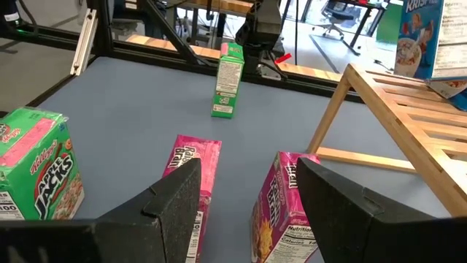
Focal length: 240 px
Ignoring sideways offset, the pink Raisin Bran box at (192, 147) is ahead of the fingertips along the gripper's pointing direction by 9 cm.
I need to move sideways to line up with the blue cereal box at (432, 43), and the move is 20 cm to the right.
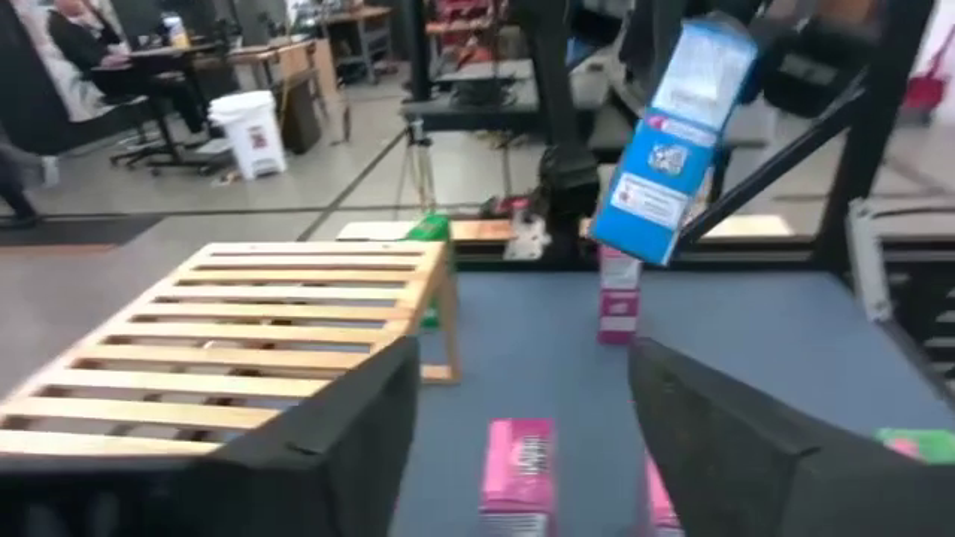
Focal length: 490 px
Ignoring sideways offset, the blue cereal box at (667, 155) is ahead of the fingertips along the gripper's pointing direction by 15 cm.
I need to move sideways to line up with the blue cereal box at (667, 155), and the move is 8 cm to the right.
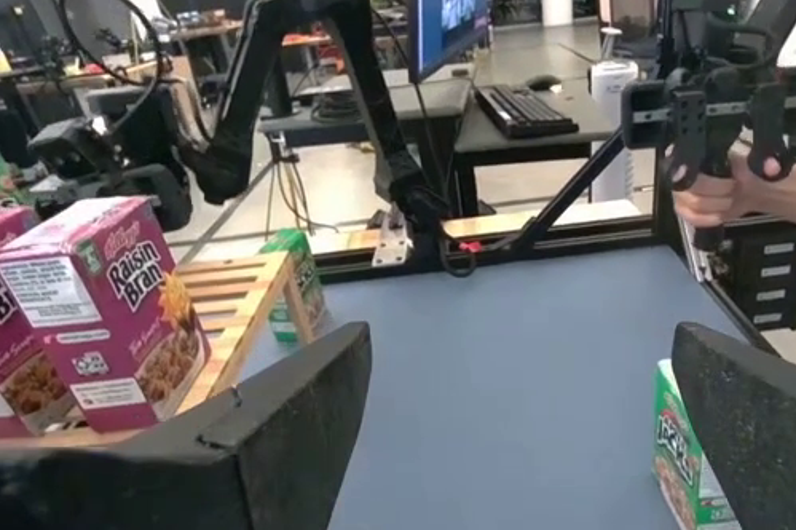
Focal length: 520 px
Ignoring sideways offset, the pink cereal box at (16, 398) is ahead of the fingertips along the gripper's pointing direction by 15 cm.
I need to move sideways to line up with the pink Raisin Bran box at (86, 267), and the move is 21 cm to the left.
